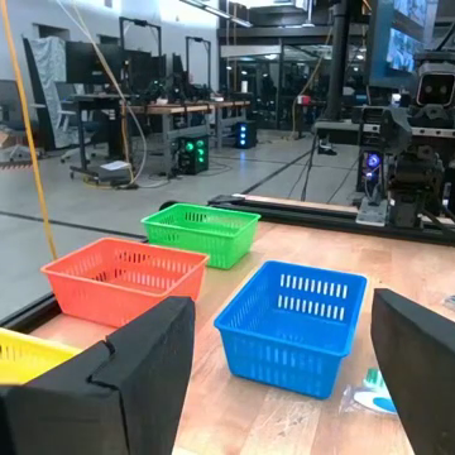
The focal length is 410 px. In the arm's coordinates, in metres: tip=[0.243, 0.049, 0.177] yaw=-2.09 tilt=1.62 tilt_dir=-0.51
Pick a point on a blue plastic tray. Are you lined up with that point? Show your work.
Blue plastic tray: at (286, 322)
Going straight down, the gripper lands: below the image
Offset right in the image: about 0.038 m
Offset up in the image: about 0.298 m
Image right, in the arm's axes = (cos(yaw), sin(yaw)) = (cos(-2.09), sin(-2.09)) = (-0.496, -0.868)
Image up, in the arm's axes = (-sin(yaw), cos(yaw)) = (0.868, -0.496)
Move = offset right * image right + offset up * image up = 0.038 * (-0.496, -0.868) + 0.298 * (0.868, -0.496) = (0.240, -0.181) m
New position = tip + move = (0.243, 0.049) + (0.240, -0.181) = (0.483, -0.132) m
Length of the move = sqrt(0.240^2 + (-0.181)^2) = 0.301 m
Lined up (within 0.02 m)? 0.301 >= 0.02, so no
